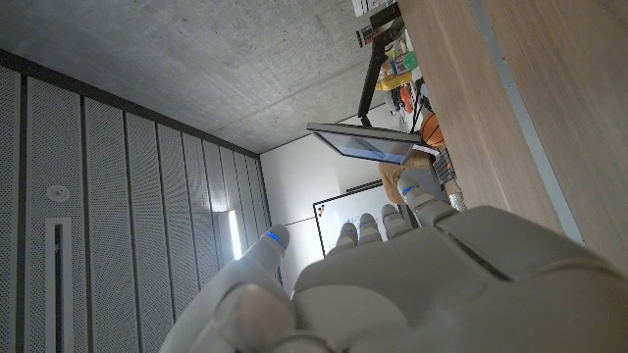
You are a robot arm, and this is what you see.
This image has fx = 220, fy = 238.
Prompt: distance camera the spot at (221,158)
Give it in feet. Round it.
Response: 7

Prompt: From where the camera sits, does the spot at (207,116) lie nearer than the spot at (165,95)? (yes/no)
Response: No

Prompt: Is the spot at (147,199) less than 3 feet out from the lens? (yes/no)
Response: No

